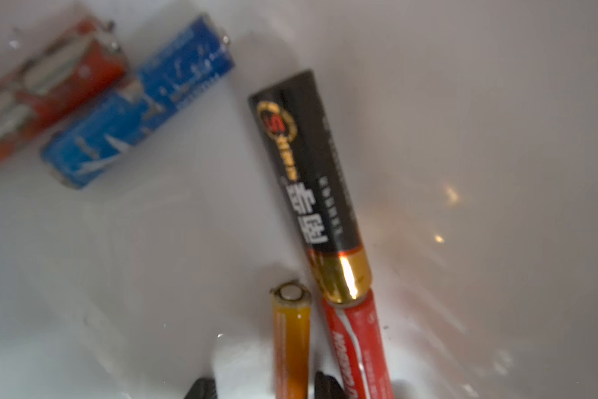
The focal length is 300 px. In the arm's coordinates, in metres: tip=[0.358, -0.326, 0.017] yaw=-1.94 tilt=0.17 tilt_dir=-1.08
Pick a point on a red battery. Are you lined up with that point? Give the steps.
Red battery: at (358, 360)
Where the gripper would land: (267, 390)
Offset right in the picture ≈ 0.025 m
Offset up in the picture ≈ 0.016 m
Picture right, in the arm's axes = (cos(yaw), sin(yaw)) = (cos(-1.94), sin(-1.94)) = (-0.361, -0.933)
Picture up, in the arm's axes = (-sin(yaw), cos(yaw)) = (0.933, -0.361)
Move = offset right · picture right + offset up · picture up = 0.025 · (-0.361, -0.933) + 0.016 · (0.933, -0.361) = (0.006, -0.029) m
Target = tip + move = (0.358, -0.326) + (0.006, -0.029) = (0.364, -0.355) m
Distance to move = √(0.006² + (-0.029)²) = 0.030 m
Lined up (within 0.02 m)? 0.030 ≥ 0.02, so no
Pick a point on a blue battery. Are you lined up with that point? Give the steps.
Blue battery: at (136, 101)
Where the gripper would land: (267, 390)
Offset right in the picture ≈ -0.027 m
Offset up in the picture ≈ 0.081 m
Picture right, in the arm's axes = (cos(yaw), sin(yaw)) = (cos(-1.94), sin(-1.94)) = (-0.361, -0.933)
Picture up, in the arm's axes = (-sin(yaw), cos(yaw)) = (0.933, -0.361)
Move = offset right · picture right + offset up · picture up = -0.027 · (-0.361, -0.933) + 0.081 · (0.933, -0.361) = (0.085, -0.004) m
Target = tip + move = (0.358, -0.326) + (0.085, -0.004) = (0.443, -0.330) m
Distance to move = √(0.085² + (-0.004)²) = 0.085 m
Lined up (within 0.02 m)? 0.085 ≥ 0.02, so no
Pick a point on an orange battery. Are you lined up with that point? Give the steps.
Orange battery: at (291, 355)
Where the gripper would land: (267, 390)
Offset right in the picture ≈ 0.007 m
Offset up in the picture ≈ 0.016 m
Picture right, in the arm's axes = (cos(yaw), sin(yaw)) = (cos(-1.94), sin(-1.94)) = (-0.361, -0.933)
Picture up, in the arm's axes = (-sin(yaw), cos(yaw)) = (0.933, -0.361)
Move = offset right · picture right + offset up · picture up = 0.007 · (-0.361, -0.933) + 0.016 · (0.933, -0.361) = (0.012, -0.012) m
Target = tip + move = (0.358, -0.326) + (0.012, -0.012) = (0.370, -0.338) m
Distance to move = √(0.012² + (-0.012)²) = 0.017 m
Lined up (within 0.02 m)? 0.017 < 0.02, so yes
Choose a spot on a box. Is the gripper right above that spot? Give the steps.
Box: at (492, 129)
Where the gripper would land: (267, 390)
Offset right in the picture ≈ 0.056 m
Offset up in the picture ≈ 0.074 m
Picture right, in the arm's axes = (cos(yaw), sin(yaw)) = (cos(-1.94), sin(-1.94)) = (-0.361, -0.933)
Picture up, in the arm's axes = (-sin(yaw), cos(yaw)) = (0.933, -0.361)
Move = offset right · picture right + offset up · picture up = 0.056 · (-0.361, -0.933) + 0.074 · (0.933, -0.361) = (0.049, -0.079) m
Target = tip + move = (0.358, -0.326) + (0.049, -0.079) = (0.407, -0.405) m
Distance to move = √(0.049² + (-0.079)²) = 0.093 m
Lined up (within 0.02 m)? 0.093 ≥ 0.02, so no
